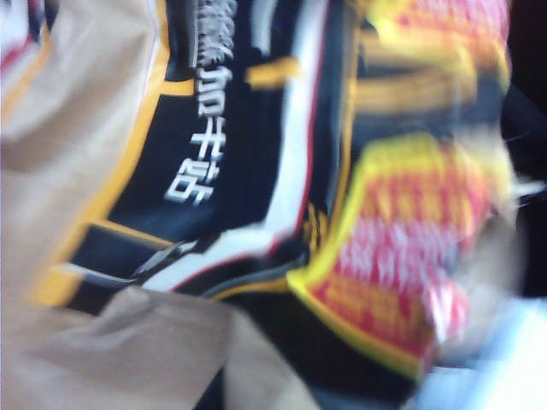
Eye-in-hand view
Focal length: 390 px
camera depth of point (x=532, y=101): 39.4 cm.
